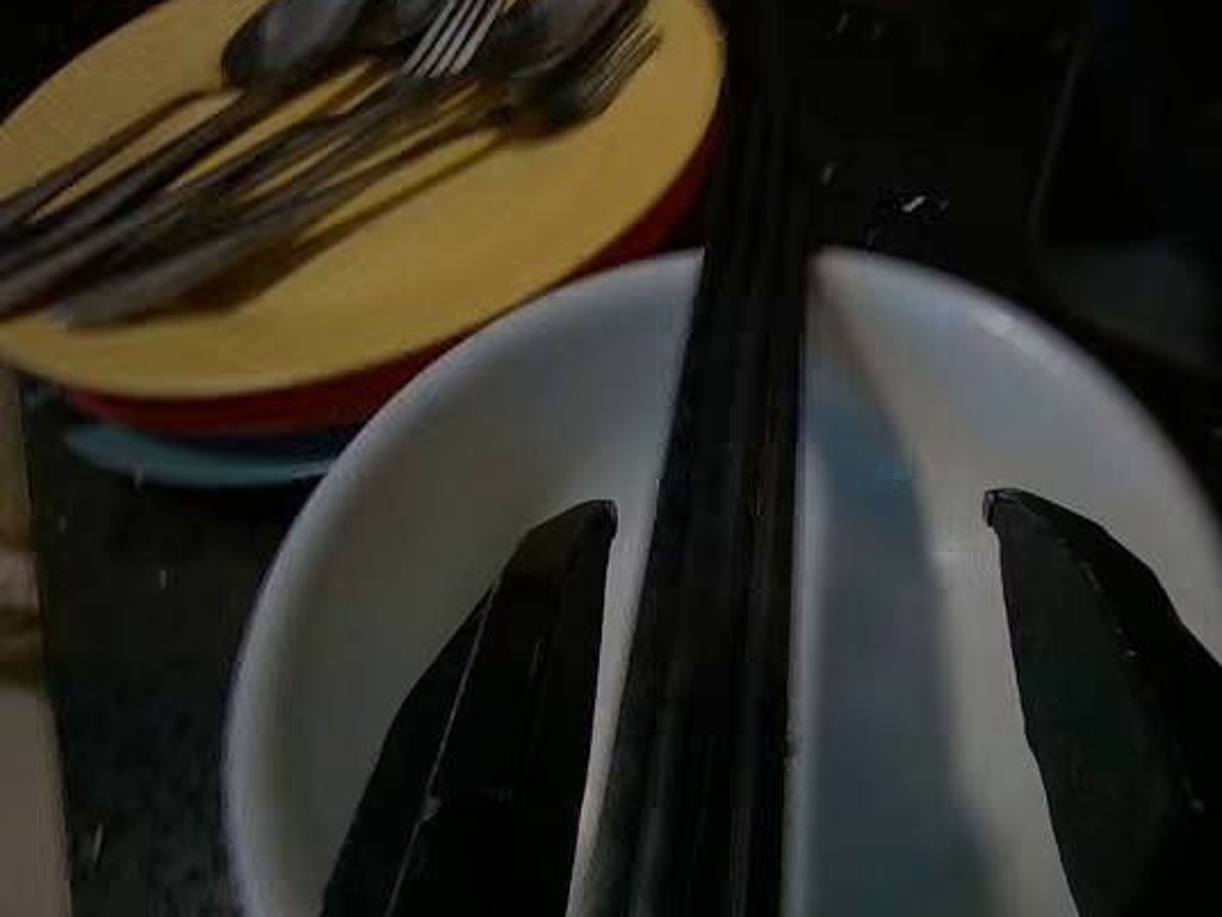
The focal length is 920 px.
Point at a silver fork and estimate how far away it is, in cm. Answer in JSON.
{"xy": [575, 96], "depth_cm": 26.6}
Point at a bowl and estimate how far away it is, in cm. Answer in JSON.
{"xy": [944, 395], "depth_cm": 17.9}
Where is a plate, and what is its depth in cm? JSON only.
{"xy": [498, 217], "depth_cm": 24.7}
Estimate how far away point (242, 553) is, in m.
0.216
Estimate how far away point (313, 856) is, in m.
0.124
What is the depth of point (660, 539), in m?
0.132
